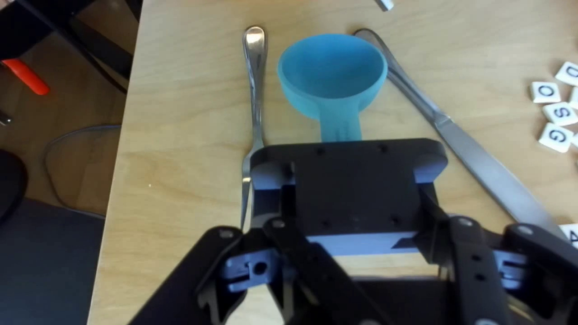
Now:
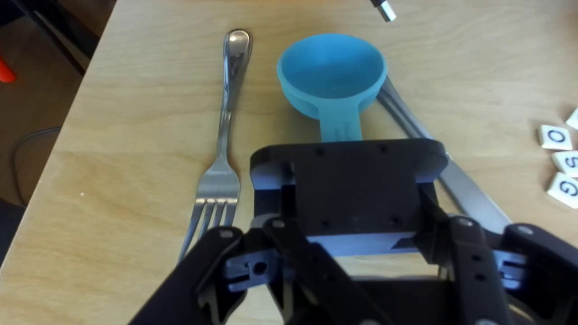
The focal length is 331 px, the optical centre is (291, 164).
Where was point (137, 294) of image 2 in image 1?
hidden
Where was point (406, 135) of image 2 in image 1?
[413, 105]
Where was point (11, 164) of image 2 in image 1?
[44, 168]
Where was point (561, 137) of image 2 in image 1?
[551, 91]
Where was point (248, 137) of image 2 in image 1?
[277, 124]
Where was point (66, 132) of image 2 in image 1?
[125, 135]
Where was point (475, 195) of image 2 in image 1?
[476, 150]
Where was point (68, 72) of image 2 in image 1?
[81, 75]
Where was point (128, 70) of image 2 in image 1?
[164, 75]
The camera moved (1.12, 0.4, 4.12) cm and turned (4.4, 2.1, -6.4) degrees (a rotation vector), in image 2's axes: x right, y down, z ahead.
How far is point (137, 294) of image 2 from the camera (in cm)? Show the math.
Match in image 1: hidden, so can't triangulate
Estimated depth: about 17.8 cm
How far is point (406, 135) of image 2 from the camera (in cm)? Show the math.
Match in image 1: (413, 105)
Lens distortion: small
Without the rotation = (413, 105) rotated by (-4.4, -2.1, 6.4) degrees = (403, 144)
Shift in y = 144 - 135 = 9 px, too small to triangulate
Estimated depth: about 23.4 cm
